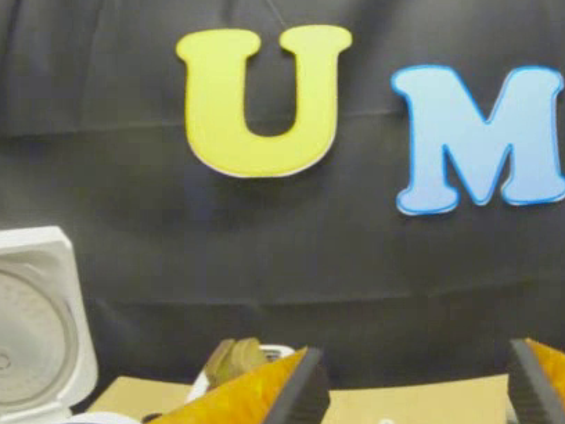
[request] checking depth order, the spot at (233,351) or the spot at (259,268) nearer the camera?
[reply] spot at (233,351)
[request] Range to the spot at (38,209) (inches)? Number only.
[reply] 36.8
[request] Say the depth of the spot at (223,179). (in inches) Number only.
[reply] 34.1
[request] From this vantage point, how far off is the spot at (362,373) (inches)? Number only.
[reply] 34.9
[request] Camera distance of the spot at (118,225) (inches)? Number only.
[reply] 35.8
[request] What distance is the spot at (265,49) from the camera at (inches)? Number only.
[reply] 33.1
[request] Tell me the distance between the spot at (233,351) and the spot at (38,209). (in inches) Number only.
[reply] 24.3
